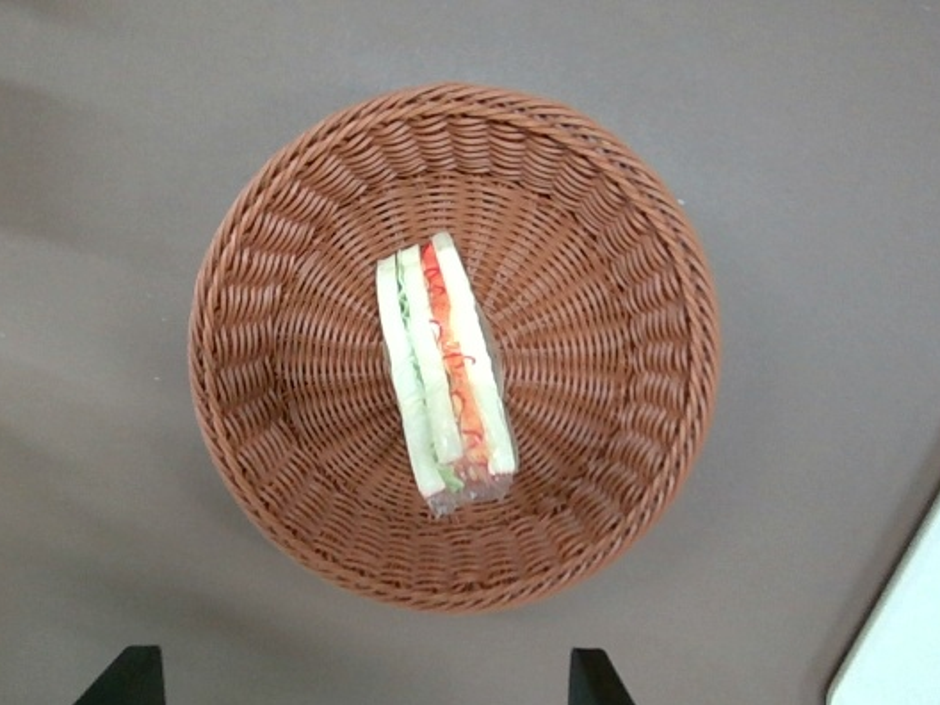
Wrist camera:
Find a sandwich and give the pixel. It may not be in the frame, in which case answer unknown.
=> (445, 378)
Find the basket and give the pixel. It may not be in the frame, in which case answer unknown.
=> (276, 465)
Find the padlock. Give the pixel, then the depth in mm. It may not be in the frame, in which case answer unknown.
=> unknown
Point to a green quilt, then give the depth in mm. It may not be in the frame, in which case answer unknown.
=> unknown
